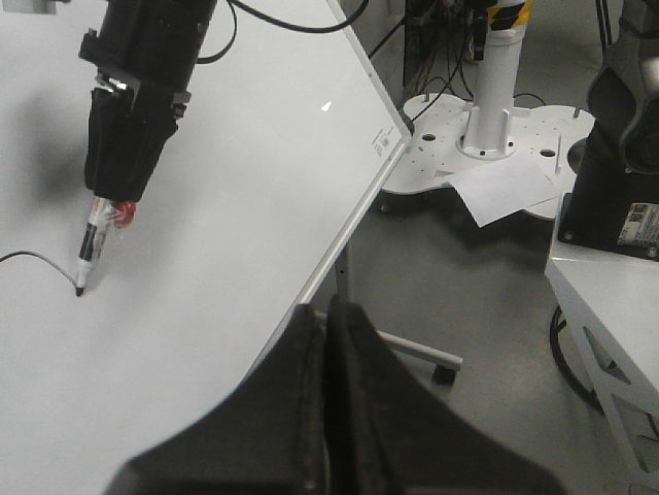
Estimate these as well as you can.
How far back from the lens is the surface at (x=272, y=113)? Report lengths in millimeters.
592 millimeters.
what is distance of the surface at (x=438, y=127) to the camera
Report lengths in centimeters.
The camera is 231.5 centimeters from the surface at (x=438, y=127).
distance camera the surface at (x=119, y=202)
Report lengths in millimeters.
Depth: 374 millimeters.
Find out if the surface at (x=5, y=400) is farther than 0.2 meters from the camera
Yes.
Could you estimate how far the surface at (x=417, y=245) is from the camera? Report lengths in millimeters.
Estimated at 1855 millimeters.
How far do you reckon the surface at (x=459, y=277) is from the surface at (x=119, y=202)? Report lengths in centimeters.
148.1 centimeters
